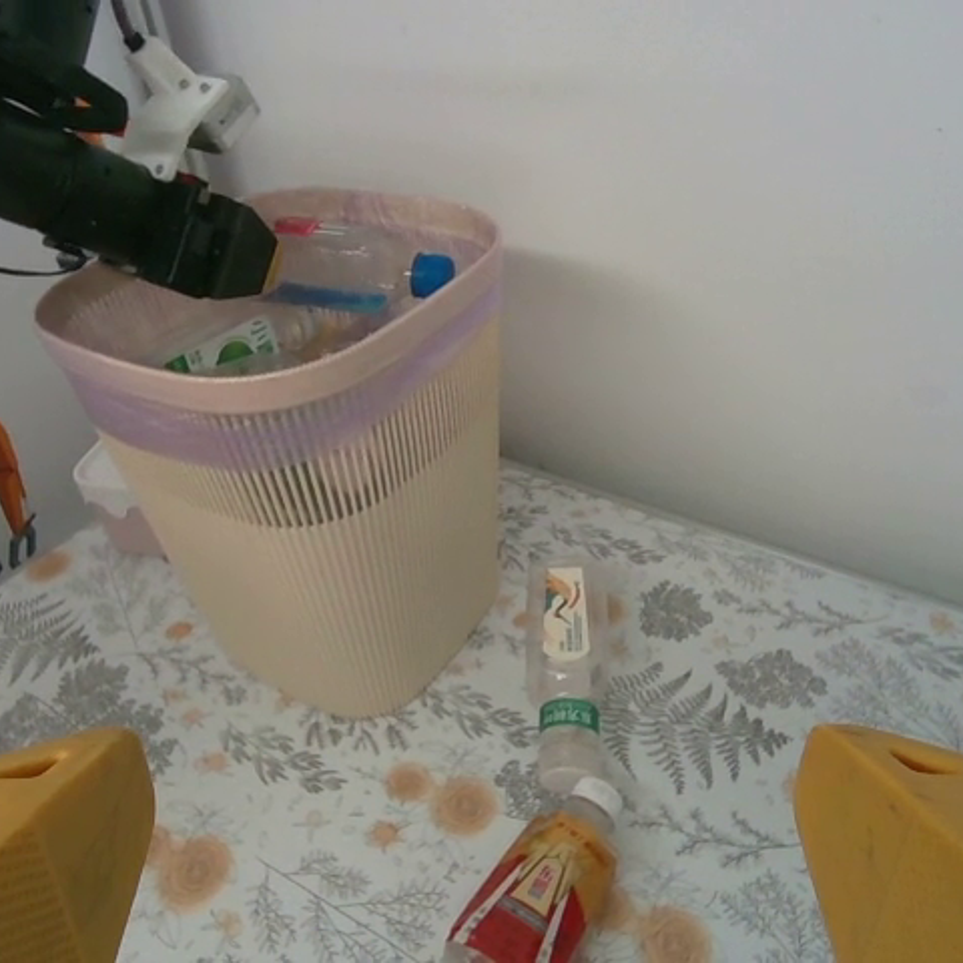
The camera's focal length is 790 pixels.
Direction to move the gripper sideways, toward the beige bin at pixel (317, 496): left.
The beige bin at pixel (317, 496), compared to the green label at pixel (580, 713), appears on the left side in the image.
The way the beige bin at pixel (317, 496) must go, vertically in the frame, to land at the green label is down.
